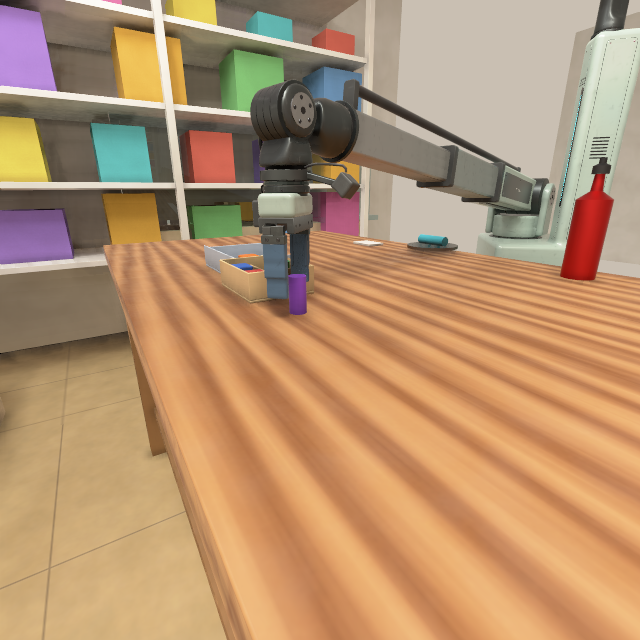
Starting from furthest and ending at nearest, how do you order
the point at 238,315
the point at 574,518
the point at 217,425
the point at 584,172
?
the point at 584,172, the point at 238,315, the point at 217,425, the point at 574,518

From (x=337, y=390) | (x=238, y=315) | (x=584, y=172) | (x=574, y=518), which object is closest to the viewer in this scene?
(x=574, y=518)

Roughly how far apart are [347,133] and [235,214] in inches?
82.48

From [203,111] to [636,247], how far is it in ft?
20.216

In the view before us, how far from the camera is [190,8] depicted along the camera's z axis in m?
2.067

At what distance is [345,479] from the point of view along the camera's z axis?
8.87 inches

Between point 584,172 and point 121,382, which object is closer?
point 584,172

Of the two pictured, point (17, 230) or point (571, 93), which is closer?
point (17, 230)

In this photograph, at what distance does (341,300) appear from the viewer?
60.1 cm

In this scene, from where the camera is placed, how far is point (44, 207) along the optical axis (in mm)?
2301

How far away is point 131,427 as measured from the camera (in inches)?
66.76

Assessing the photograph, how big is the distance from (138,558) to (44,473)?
2.090ft

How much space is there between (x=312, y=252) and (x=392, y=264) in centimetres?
28.6

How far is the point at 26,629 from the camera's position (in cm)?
90.9

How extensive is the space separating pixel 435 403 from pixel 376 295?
342 millimetres

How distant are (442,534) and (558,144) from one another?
7.484m

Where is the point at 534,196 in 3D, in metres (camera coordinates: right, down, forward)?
(0.670, -0.386, 1.145)

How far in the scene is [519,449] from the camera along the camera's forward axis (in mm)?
250

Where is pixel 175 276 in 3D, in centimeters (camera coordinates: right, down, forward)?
(-31.1, -9.4, 78.8)

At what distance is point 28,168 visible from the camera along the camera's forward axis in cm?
183.7

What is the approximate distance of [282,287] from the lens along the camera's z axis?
0.484 metres

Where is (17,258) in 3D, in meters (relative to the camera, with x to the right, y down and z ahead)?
(-1.596, -0.325, 1.935)

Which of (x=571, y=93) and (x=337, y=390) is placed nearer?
(x=337, y=390)
